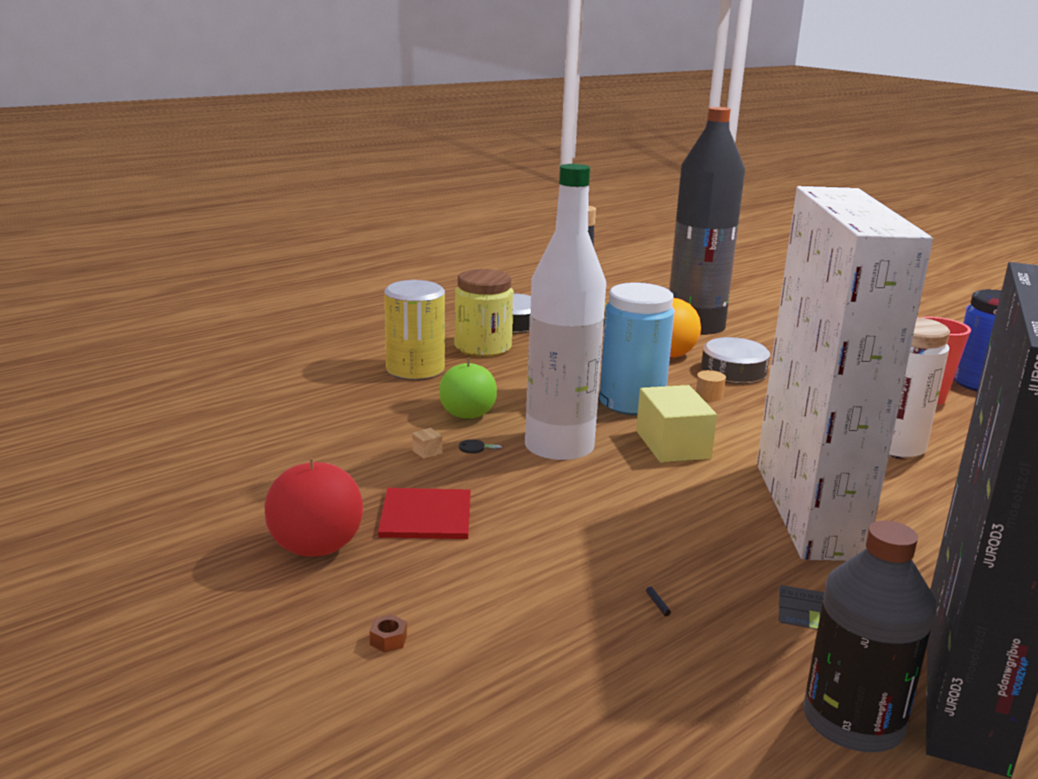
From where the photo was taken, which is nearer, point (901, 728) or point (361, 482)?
point (901, 728)

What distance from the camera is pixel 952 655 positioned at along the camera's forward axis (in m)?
0.625

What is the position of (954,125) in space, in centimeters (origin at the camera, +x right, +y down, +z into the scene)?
(160.9, -97.7, 361.8)

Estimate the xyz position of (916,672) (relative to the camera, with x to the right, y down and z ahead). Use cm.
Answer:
(26.1, 18.5, 64.3)

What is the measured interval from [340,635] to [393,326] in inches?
20.39

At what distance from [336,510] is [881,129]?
315.6 centimetres

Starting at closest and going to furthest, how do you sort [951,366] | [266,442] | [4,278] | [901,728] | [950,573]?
[901,728] → [950,573] → [266,442] → [951,366] → [4,278]

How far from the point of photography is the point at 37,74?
3.248 meters

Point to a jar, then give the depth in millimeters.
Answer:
[483, 312], 1271 millimeters

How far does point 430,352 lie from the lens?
120.9 cm

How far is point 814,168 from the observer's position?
2.689 metres

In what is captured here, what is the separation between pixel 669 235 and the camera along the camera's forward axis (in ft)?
6.366

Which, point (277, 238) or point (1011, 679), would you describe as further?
point (277, 238)

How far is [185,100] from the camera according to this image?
3510 mm

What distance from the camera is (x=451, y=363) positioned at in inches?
50.25

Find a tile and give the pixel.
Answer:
(426, 513)

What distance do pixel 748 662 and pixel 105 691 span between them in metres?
0.468

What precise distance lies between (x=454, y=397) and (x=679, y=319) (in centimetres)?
35.2

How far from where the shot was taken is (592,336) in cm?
99.3
